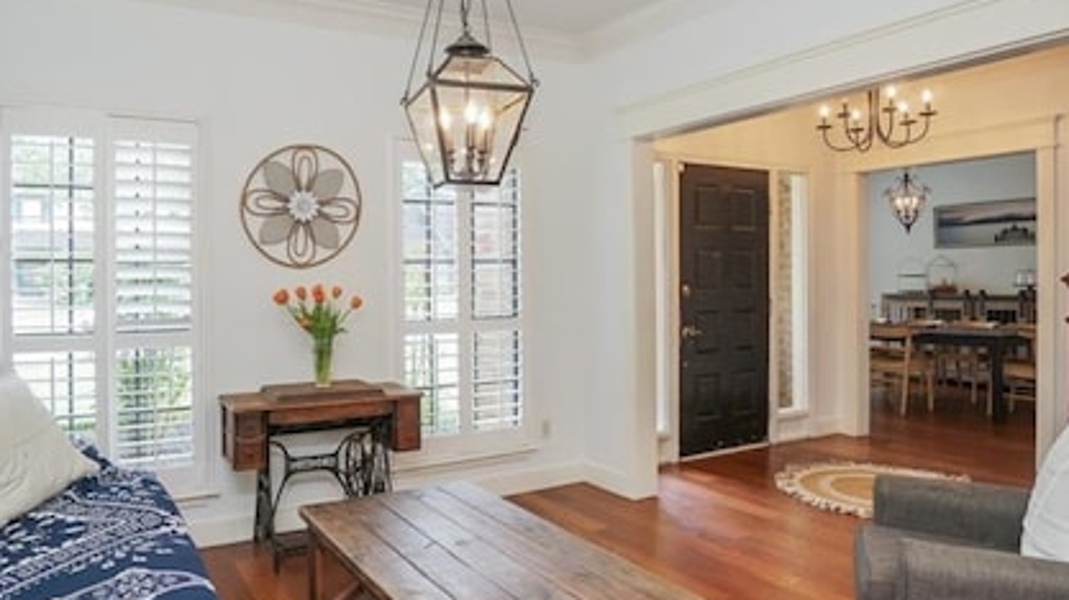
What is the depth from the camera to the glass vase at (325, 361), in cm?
365.8
